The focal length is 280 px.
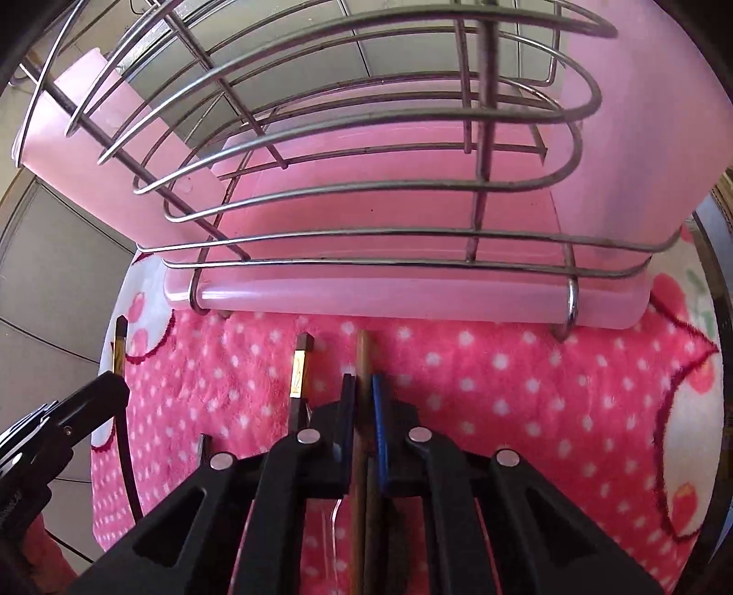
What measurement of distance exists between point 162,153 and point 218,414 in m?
0.144

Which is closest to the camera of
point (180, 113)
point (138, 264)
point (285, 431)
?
point (285, 431)

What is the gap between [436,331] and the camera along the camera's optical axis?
12.9 centimetres

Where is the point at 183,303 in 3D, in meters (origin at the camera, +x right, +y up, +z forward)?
(-0.105, 0.005, 0.140)

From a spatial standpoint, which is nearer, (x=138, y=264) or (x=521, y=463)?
(x=521, y=463)

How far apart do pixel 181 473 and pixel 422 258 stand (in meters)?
0.192

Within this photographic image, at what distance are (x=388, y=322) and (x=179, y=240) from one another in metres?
0.117

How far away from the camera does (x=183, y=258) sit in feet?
0.447

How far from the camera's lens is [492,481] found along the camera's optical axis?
2.46 inches

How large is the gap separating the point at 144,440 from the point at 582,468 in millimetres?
276

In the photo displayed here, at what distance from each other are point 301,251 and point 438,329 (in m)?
0.072

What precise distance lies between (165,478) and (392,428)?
0.175m

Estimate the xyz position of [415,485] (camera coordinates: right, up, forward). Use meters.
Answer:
(0.014, -0.048, 0.066)

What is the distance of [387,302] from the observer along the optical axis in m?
0.106

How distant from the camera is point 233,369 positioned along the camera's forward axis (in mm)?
151

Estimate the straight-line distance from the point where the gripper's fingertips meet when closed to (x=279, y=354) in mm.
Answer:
52

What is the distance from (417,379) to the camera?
12.3 cm

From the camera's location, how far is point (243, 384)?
14.5cm

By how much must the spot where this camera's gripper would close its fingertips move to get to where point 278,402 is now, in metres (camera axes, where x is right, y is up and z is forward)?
(-0.045, -0.010, 0.006)

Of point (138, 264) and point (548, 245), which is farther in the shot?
point (138, 264)

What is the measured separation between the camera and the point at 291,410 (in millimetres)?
125

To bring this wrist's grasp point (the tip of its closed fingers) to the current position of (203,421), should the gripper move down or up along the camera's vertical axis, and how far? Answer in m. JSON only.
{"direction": "down", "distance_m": 0.031}

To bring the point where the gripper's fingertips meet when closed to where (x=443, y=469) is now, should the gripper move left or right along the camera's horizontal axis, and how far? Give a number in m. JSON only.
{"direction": "right", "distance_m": 0.020}

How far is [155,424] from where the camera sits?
15.2 centimetres

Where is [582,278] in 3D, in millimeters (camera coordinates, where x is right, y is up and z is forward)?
(79, 12, 81)

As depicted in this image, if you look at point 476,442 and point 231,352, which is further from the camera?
point 231,352

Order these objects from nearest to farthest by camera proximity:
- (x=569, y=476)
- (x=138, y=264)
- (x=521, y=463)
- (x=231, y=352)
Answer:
(x=521, y=463) < (x=569, y=476) < (x=231, y=352) < (x=138, y=264)
